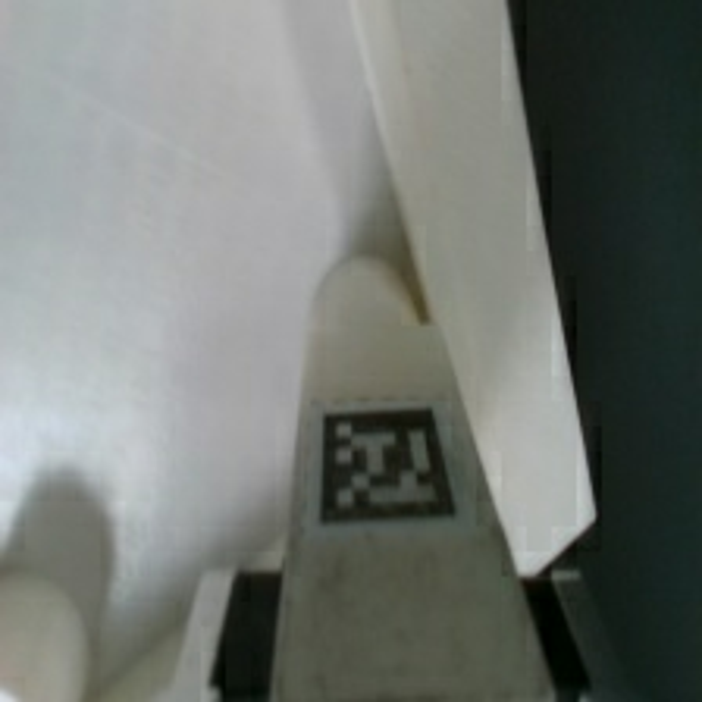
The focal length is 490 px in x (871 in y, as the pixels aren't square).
<question>Compare the spot at 647,584 with the spot at 267,424: which one is closer to the camera? Use a full sentence.</question>
<answer>Looking at the spot at 647,584 and the spot at 267,424, what sits nearer the lens is the spot at 267,424.</answer>
<question>The spot at 164,86 closer than 30 cm to the lens? Answer yes or no.</question>
<answer>Yes.</answer>
<question>Please tell me whether the spot at 10,390 or the spot at 481,280 is farther from the camera. Use a full sentence.</question>
<answer>Between the spot at 481,280 and the spot at 10,390, the one that lies farther from the camera is the spot at 10,390.</answer>
<question>Estimate the camera's range to the spot at 23,98. (in centimeters) Use a full sentence.</question>
<answer>The z-distance from the camera to the spot at 23,98 is 12.1 cm.</answer>
<question>What distance separates the spot at 481,280 from the spot at 23,98? (in centimeters) Use a full sentence.</question>
<answer>The straight-line distance between the spot at 481,280 and the spot at 23,98 is 11.4 cm.</answer>
<question>Estimate depth: the spot at 477,299. (in centimeters) Tell me briefly.</question>
<answer>The spot at 477,299 is at a depth of 11.8 cm.</answer>
<question>Can you measure the spot at 267,424 to the spot at 164,86? (in centimeters) Use a full sentence.</question>
<answer>The distance from the spot at 267,424 to the spot at 164,86 is 5.9 cm.</answer>
